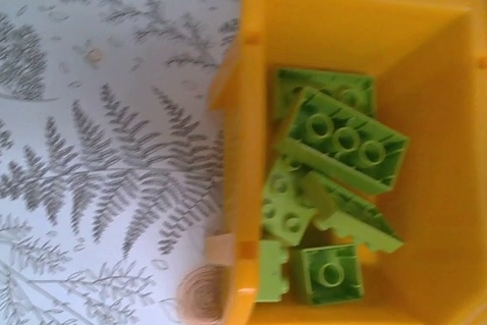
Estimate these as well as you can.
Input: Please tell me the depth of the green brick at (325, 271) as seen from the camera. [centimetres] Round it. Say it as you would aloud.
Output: Twenty-two centimetres.
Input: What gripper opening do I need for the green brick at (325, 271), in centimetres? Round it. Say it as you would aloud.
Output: Four centimetres.
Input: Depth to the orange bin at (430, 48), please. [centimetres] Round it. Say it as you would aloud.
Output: Twenty-one centimetres.
